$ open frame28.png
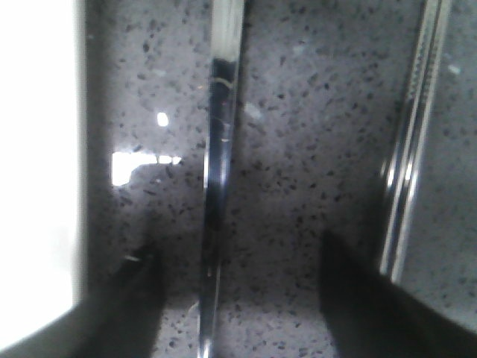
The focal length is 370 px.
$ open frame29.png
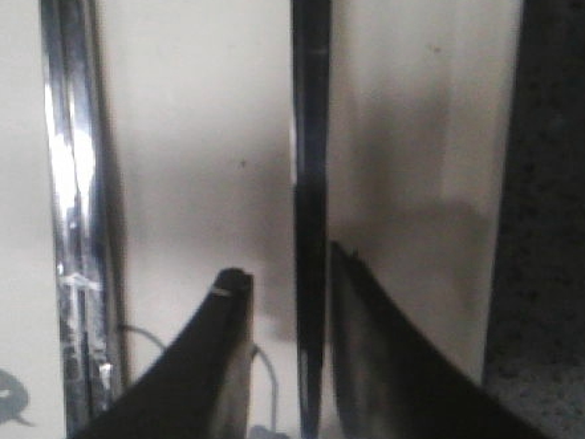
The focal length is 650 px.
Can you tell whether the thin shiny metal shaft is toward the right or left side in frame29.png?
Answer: left
